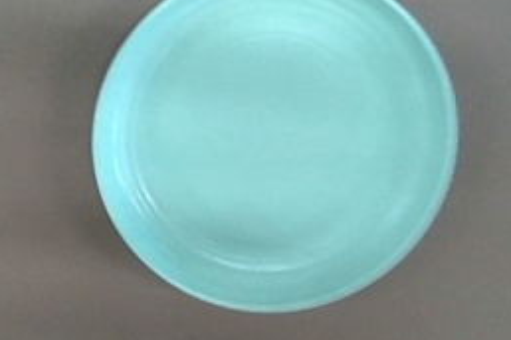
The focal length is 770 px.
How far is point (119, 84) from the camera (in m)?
0.419
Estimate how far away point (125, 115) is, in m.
0.433
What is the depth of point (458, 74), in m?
0.428
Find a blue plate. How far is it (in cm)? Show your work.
Position in the image: (274, 137)
Opposite edges: (94, 137), (456, 137)
Span in the image = 456 - 94 = 362 px
Actual span ≈ 19.8 cm
Depth = focal length * actual span / span in the image = 770 * 19.8 / 362 = 42.1 cm
